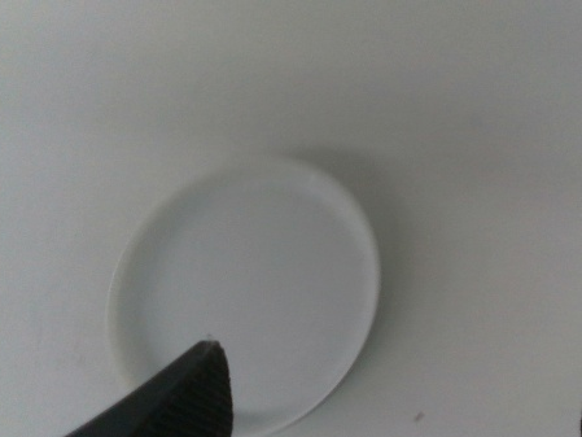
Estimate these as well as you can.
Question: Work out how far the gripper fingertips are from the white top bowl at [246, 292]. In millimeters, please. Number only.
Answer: 323

